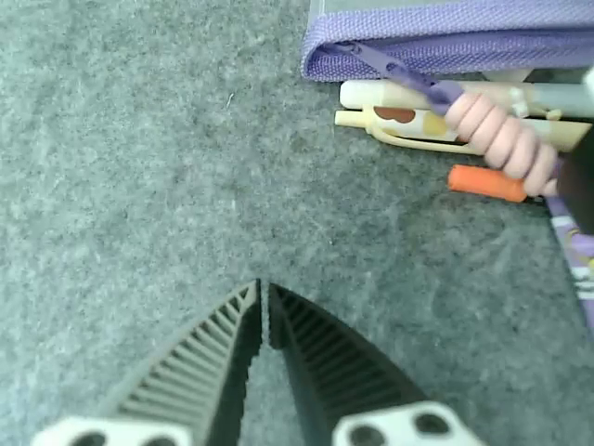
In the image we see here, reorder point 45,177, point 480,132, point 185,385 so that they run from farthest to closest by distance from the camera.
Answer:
1. point 45,177
2. point 480,132
3. point 185,385

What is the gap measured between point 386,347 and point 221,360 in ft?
0.237

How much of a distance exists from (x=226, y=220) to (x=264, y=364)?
2.12 inches

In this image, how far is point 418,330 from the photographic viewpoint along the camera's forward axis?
5.76 inches

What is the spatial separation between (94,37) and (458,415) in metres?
0.205

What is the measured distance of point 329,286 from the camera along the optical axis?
15.1 centimetres

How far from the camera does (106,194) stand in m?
0.163

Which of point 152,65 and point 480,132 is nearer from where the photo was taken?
point 480,132

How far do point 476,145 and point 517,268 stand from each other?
4.6 centimetres

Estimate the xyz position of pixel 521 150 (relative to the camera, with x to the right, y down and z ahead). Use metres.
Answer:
(0.075, -0.024, 0.139)

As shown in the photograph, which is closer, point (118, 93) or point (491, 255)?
point (491, 255)

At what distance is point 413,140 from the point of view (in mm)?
155

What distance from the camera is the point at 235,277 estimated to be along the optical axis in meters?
0.153

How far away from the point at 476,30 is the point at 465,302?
0.300ft

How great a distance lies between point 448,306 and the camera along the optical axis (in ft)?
0.485

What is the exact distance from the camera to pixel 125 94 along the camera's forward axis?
0.569ft

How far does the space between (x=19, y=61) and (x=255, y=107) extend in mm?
105

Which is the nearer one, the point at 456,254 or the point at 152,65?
the point at 456,254

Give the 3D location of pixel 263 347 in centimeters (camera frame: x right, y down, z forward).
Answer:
(-1.1, 4.4, 14.7)

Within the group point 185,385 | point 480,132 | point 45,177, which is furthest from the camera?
point 45,177

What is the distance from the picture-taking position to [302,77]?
172 mm

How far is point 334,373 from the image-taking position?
3.52 inches

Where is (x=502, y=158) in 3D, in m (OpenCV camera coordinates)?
(0.070, -0.022, 0.142)
